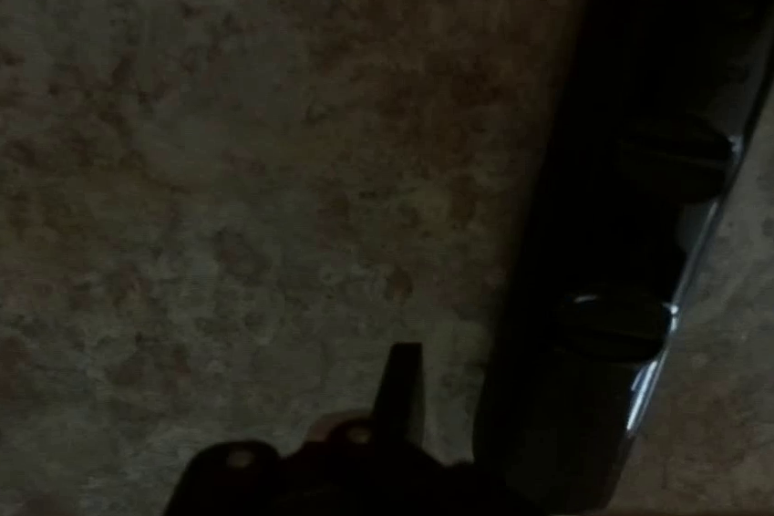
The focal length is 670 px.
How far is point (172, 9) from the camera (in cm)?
14.7
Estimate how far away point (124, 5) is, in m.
0.146
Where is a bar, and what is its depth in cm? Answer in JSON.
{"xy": [614, 229], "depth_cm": 16.4}
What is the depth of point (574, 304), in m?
0.174
